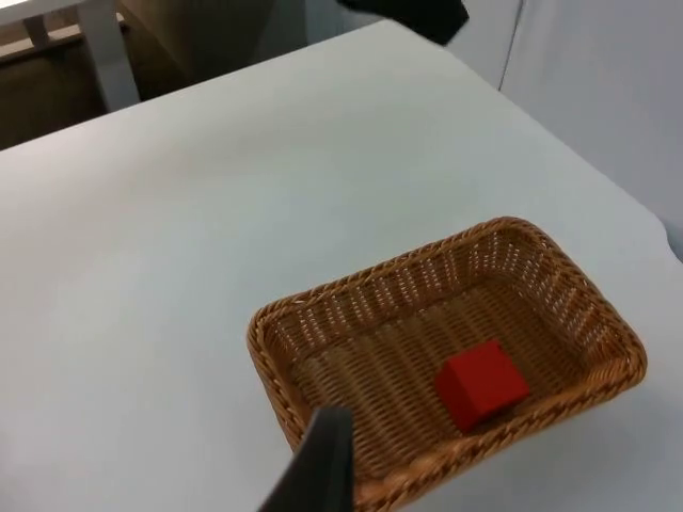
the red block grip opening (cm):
7
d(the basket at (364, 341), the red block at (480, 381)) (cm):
12
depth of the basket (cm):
59
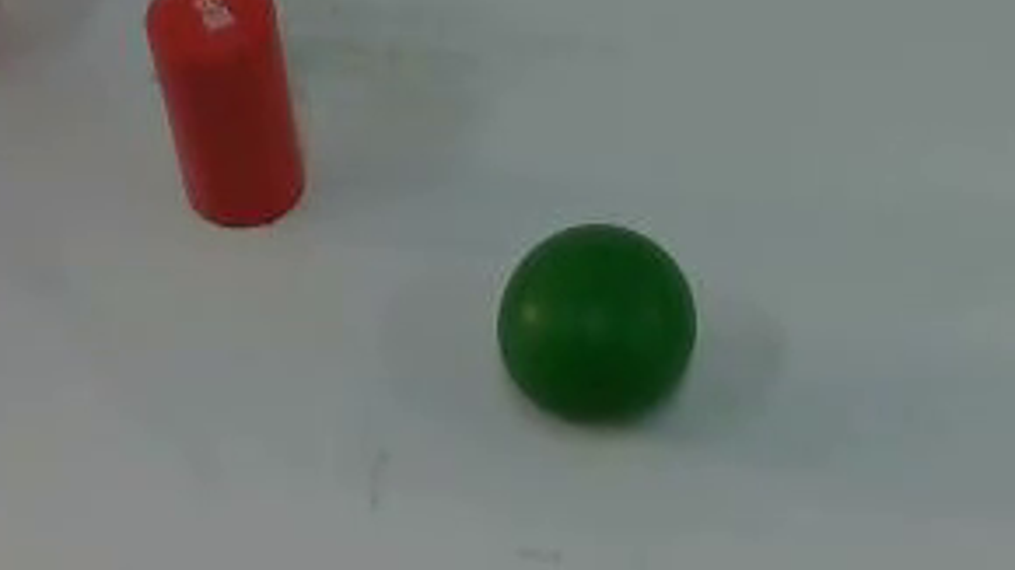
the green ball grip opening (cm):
4
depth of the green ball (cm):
45
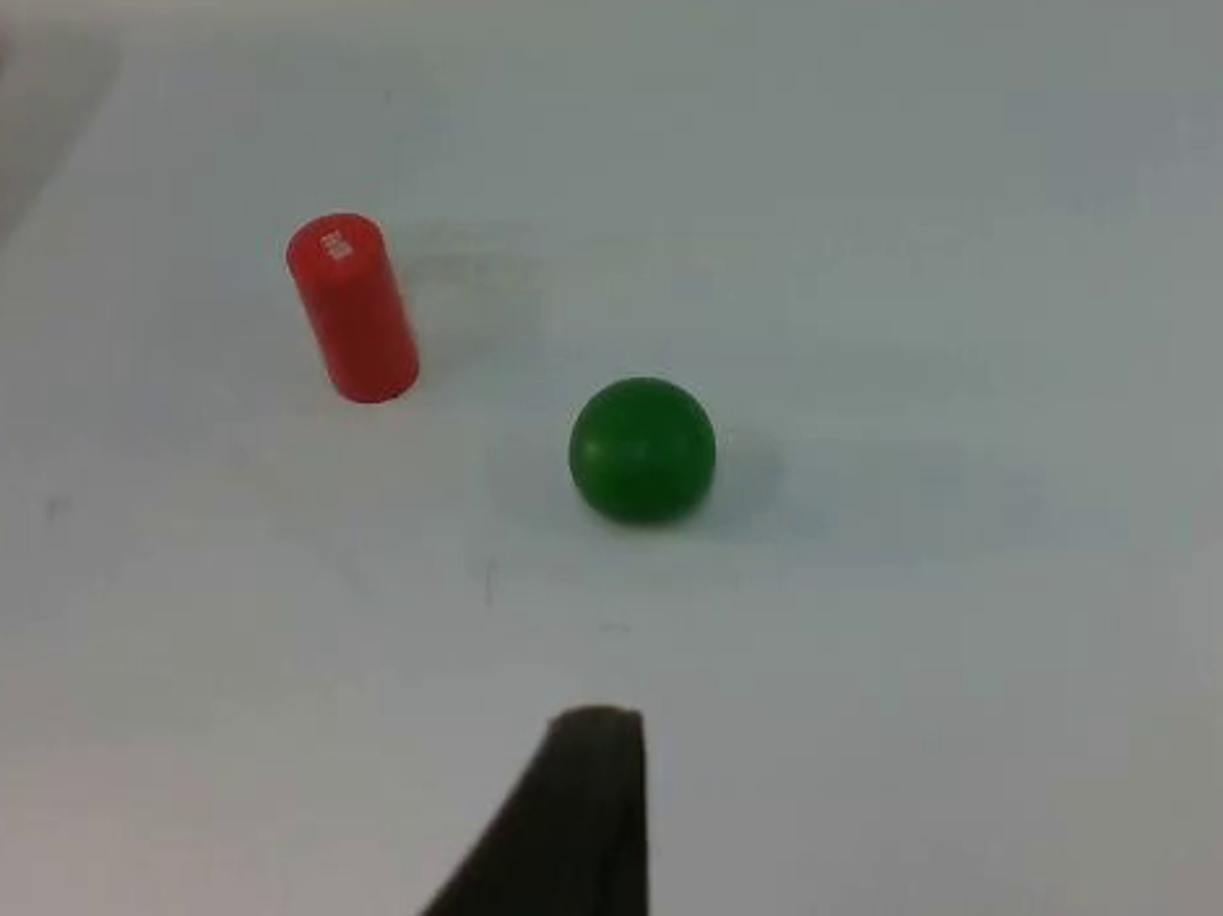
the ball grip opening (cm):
4
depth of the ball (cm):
45
